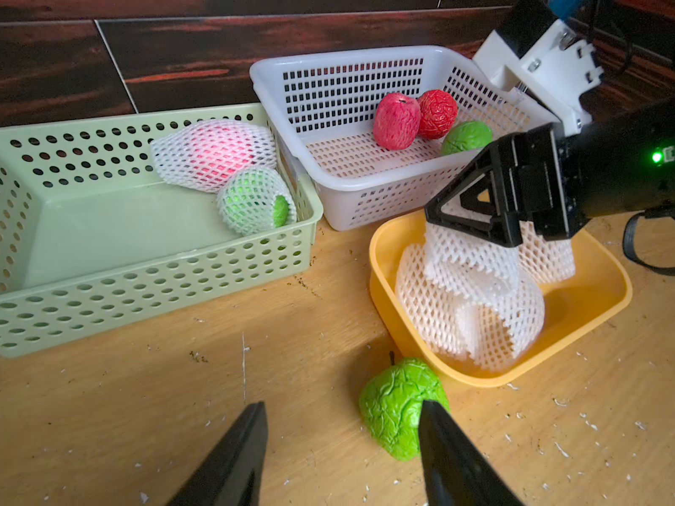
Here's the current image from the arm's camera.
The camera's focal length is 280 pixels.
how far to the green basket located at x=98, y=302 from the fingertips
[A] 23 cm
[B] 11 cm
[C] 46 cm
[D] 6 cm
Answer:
[A]
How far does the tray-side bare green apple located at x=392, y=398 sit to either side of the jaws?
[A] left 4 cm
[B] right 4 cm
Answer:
[B]
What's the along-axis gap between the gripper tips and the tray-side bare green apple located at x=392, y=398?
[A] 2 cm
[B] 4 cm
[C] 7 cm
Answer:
[C]
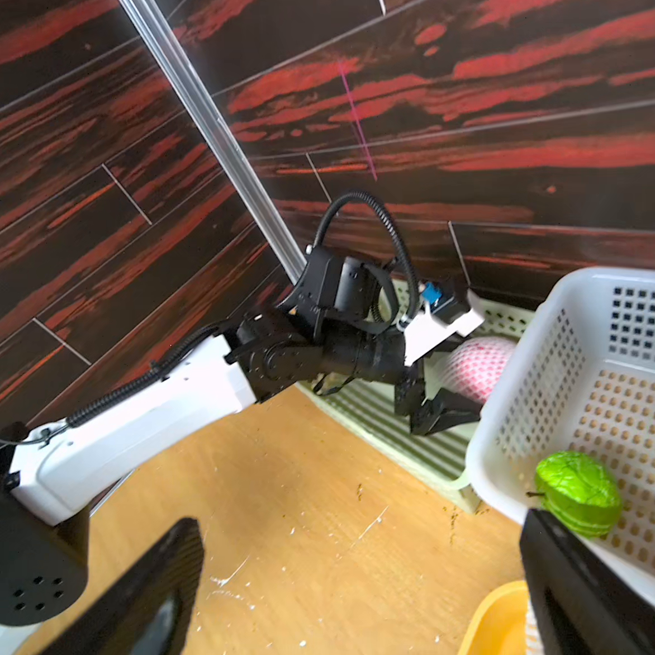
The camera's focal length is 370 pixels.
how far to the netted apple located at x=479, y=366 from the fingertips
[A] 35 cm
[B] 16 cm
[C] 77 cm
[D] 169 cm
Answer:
[A]
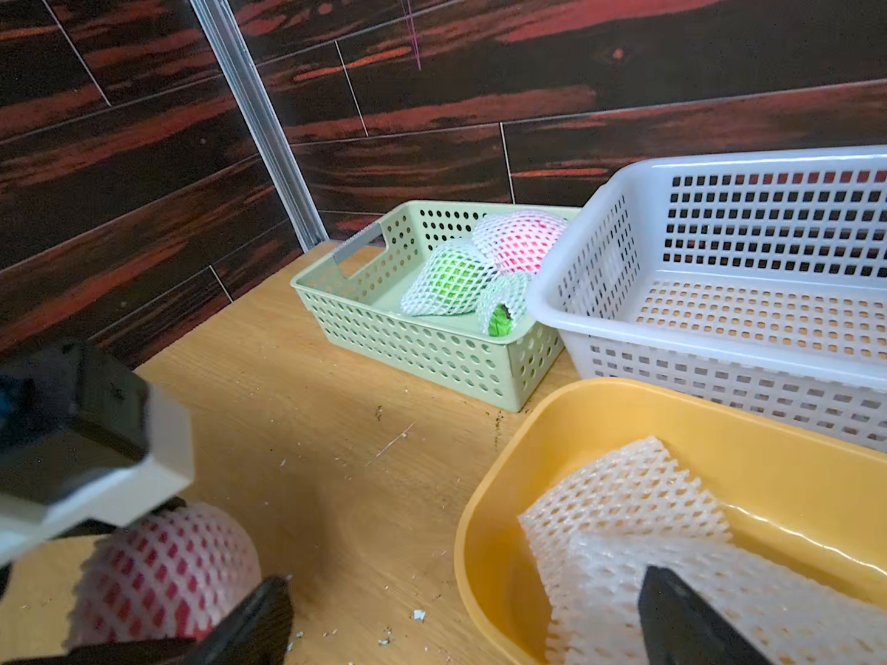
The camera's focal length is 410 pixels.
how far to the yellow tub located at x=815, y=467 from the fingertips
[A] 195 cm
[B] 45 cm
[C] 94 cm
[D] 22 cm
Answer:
[D]
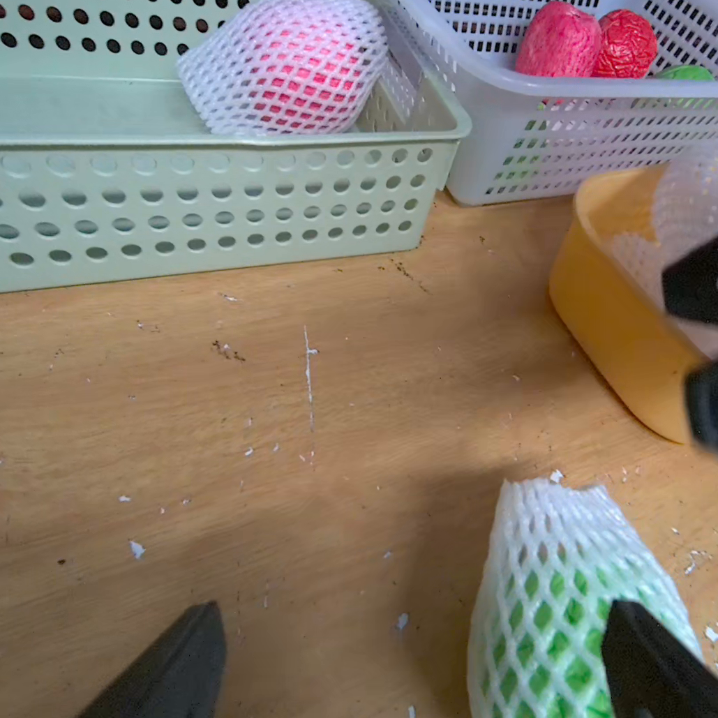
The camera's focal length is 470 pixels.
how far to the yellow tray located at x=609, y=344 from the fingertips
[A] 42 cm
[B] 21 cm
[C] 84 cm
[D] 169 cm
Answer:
[B]
